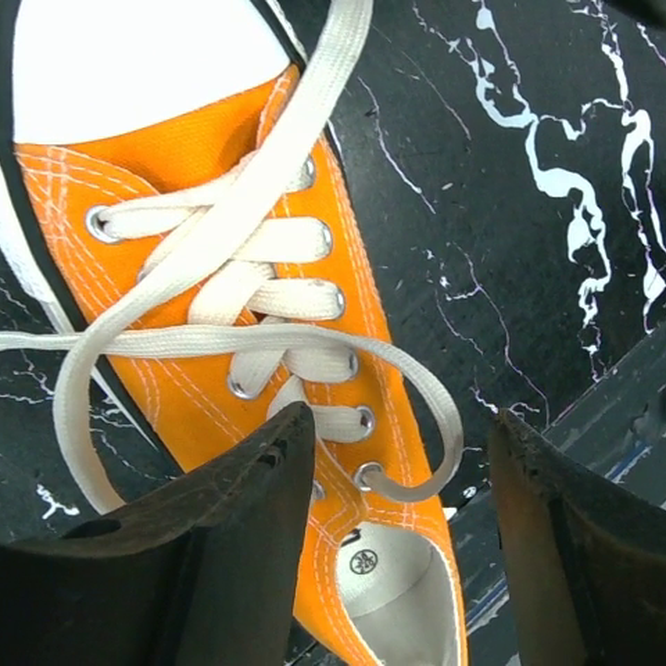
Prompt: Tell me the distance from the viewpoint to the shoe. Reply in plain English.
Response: In this image, the depth of the shoe is roughly 5.0 inches.

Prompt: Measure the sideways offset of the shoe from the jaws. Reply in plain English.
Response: The side-to-side move that centers the gripper on the shoe is 2.1 inches to the left.

